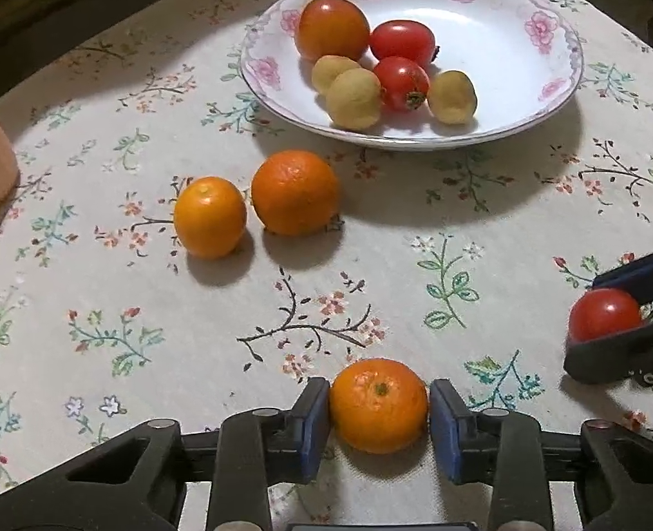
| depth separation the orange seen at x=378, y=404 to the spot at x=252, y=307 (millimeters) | 51 |
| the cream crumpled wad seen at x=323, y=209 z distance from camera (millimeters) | Not visible |
